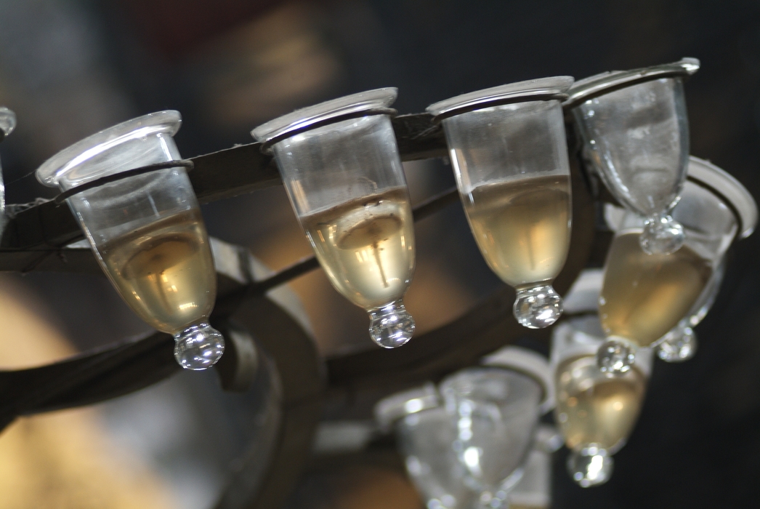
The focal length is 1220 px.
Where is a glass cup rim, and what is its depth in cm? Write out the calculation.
Position in the image: (325, 113)
Opposite edges: (251, 134), (397, 91)
Apparent size = sqrt((397 - 251)**2 + (134 - 91)**2) = 152 px
True size ~ 6.9 cm
Depth = focal length * true size / apparent size = 1220 * 6.9 / 152 = 55.4 cm
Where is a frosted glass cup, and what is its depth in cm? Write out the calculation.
Position in the image: (146, 230)
Opposite edges: (100, 131), (208, 366)
Apparent size = sqrt((208 - 100)**2 + (366 - 131)**2) = 259 px
True size ~ 11.8 cm
Depth = focal length * true size / apparent size = 1220 * 11.8 / 259 = 55.6 cm
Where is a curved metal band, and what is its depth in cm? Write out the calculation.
Position in the image: (327, 121)
Opposite edges: (261, 145), (395, 110)
Apparent size = sqrt((395 - 261)**2 + (145 - 110)**2) = 138 px
True size ~ 6.4 cm
Depth = focal length * true size / apparent size = 1220 * 6.4 / 138 = 56.6 cm
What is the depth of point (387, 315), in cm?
56.9
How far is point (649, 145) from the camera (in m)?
0.617
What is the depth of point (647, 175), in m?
0.620
